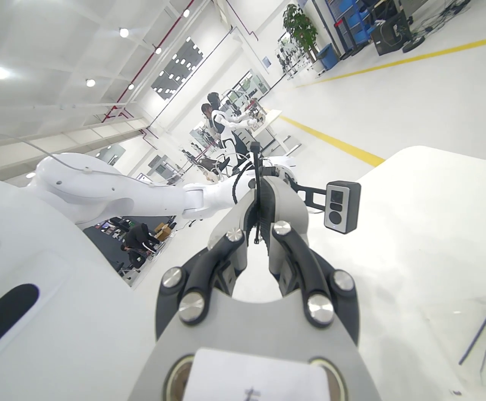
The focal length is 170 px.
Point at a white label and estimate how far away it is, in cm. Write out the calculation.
Pixel: (220, 375)
Opposite edges: (190, 374), (325, 374)
Size in the image = 325 - 190 = 135 px
Real size ~ 3.6 cm
Distance from the camera = focal length * real size / size in the image = 170 * 3.6 / 135 = 4.5 cm
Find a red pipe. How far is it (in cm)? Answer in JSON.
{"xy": [105, 119], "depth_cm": 566.3}
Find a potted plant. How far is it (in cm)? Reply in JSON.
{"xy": [297, 24], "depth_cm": 415.9}
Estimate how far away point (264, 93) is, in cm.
614.7
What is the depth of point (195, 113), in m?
6.209
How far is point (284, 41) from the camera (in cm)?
519.6
